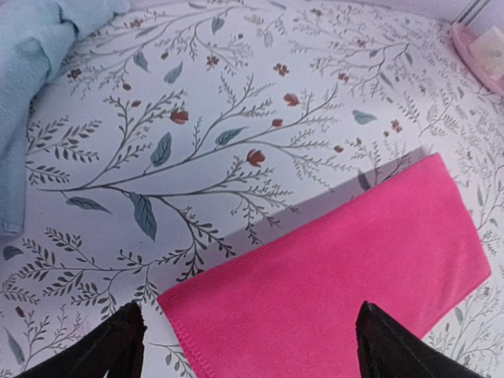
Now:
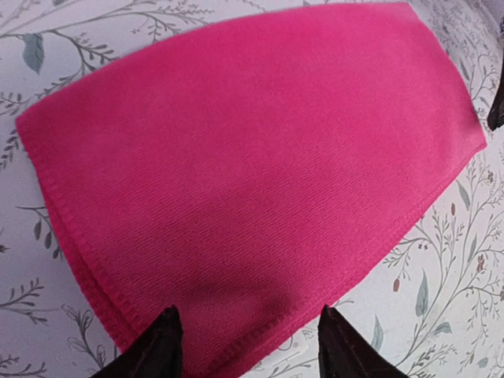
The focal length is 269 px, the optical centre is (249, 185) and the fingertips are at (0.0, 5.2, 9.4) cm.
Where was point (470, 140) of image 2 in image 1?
[473, 277]
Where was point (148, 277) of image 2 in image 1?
out of view
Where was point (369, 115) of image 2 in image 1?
[394, 281]
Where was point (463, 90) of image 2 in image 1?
[472, 236]
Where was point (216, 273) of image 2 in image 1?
out of view
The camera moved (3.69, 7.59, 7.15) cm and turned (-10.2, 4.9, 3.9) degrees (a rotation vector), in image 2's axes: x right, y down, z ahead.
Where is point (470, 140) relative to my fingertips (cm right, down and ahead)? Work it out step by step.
Match in image 1: (473, 277)
Lens distortion: too large to triangulate
Depth ≈ 16.7 cm
Right of the camera ≈ 18.1 cm
Down from the camera ≈ -3.7 cm
From the fingertips = (right, down, depth) - fingertips = (18.1, -3.7, 16.7) - (0.0, 5.2, 9.4) = (18.1, -8.9, 7.3) cm
Between the fingers? no
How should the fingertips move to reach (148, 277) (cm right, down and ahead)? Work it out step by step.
Match in image 1: out of view, so can't triangulate
Depth ≈ 9.6 cm
Right of the camera ≈ -4.0 cm
Down from the camera ≈ 3.6 cm
From the fingertips = (right, down, depth) - fingertips = (-4.0, 3.6, 9.6) - (0.0, 5.2, 9.4) = (-4.0, -1.6, 0.2) cm
Between the fingers? maybe
